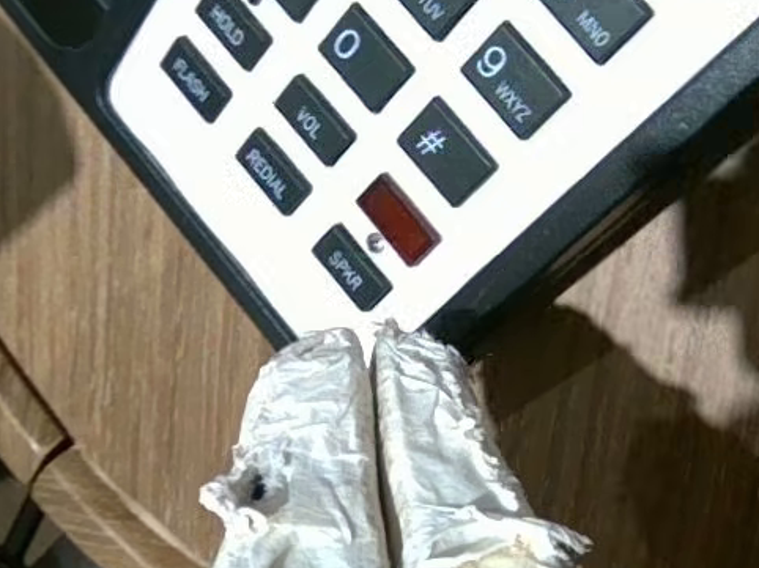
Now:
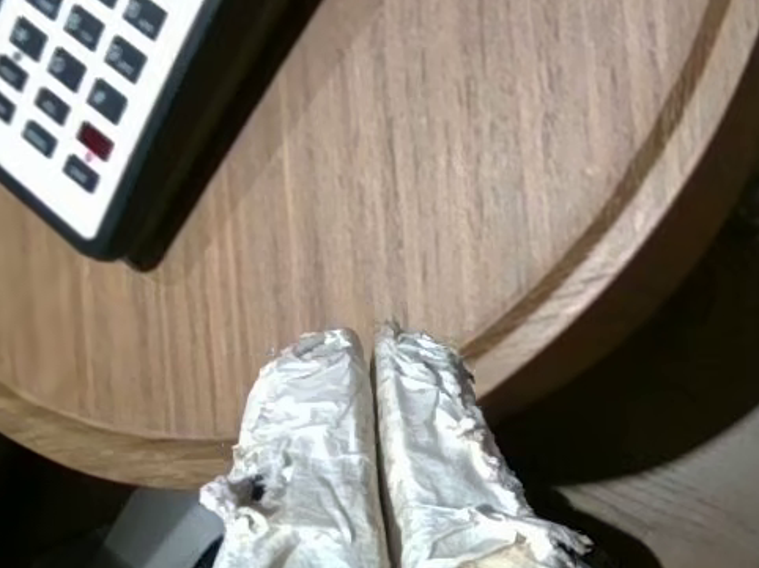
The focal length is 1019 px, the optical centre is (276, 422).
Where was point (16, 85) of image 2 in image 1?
[241, 55]
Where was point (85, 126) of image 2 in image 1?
[384, 188]
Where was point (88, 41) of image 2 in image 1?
[432, 19]
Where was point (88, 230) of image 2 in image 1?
hidden
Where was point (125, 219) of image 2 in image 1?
hidden
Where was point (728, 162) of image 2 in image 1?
out of view
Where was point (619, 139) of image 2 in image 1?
out of view
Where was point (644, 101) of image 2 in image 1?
out of view
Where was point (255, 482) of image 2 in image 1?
on the gripper
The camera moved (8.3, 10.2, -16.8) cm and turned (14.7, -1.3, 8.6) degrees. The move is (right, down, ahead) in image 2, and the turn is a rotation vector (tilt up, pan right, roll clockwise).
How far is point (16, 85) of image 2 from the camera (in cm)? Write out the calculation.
Same point in image 1: (241, 55)
Lens distortion: small
With the camera's turn undone = (241, 55) rotated by (-14.7, 1.3, -8.6) degrees = (233, 337)
Parallax in y = 337 - 85 = 252 px
Pixels from centre = 337 - 422 = -85 px
Depth = (focal length × move down - pixels from centre × move ahead) / parallax = (1019 × 10.2 - (-85) × (-16.8)) / 252 = (10393.8 - 1428) / 252 = 8965.8 / 252 = 35.6 cm
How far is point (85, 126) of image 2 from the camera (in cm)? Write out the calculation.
Same point in image 1: (384, 188)
Lens distortion: small
With the camera's turn undone = (384, 188) rotated by (-14.7, 1.3, -8.6) degrees = (388, 437)
Parallax in y = 437 - 126 = 311 px
Pixels from centre = 437 - 422 = 15 px
Depth = (focal length × move down - pixels from centre × move ahead) / parallax = (1019 × 10.2 - 15 × (-16.8)) / 311 = (10393.8 - (-252)) / 311 = 10645.8 / 311 = 34.2 cm
